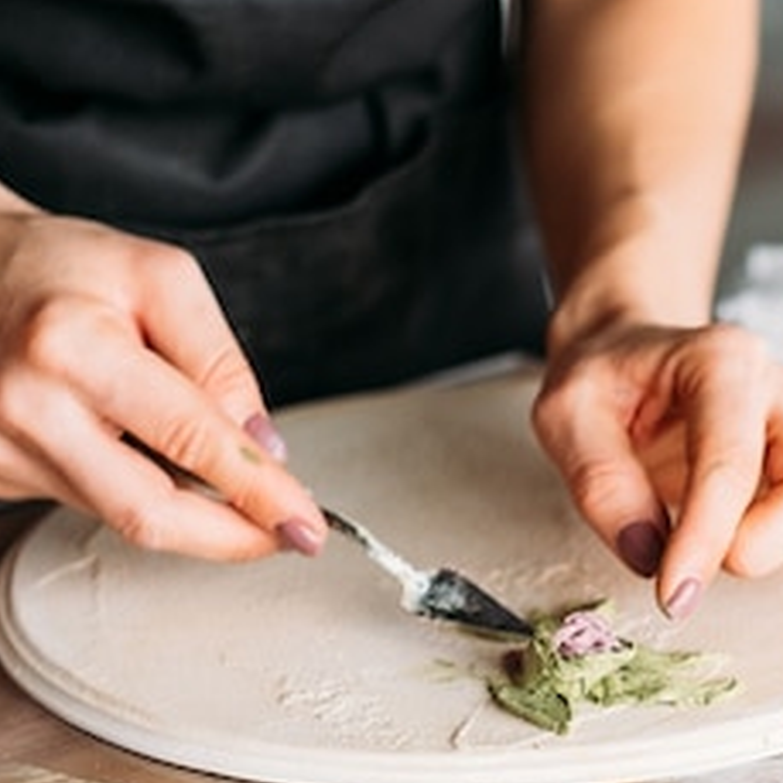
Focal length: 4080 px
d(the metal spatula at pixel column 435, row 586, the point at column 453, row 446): 0.4 feet
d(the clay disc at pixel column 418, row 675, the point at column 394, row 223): 1.1 feet
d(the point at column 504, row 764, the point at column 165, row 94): 1.2 feet
